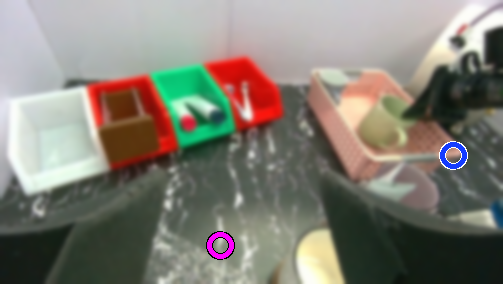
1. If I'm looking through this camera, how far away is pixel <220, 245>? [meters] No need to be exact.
0.40
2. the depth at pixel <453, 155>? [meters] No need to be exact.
0.47
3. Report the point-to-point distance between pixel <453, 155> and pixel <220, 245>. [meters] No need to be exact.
0.45
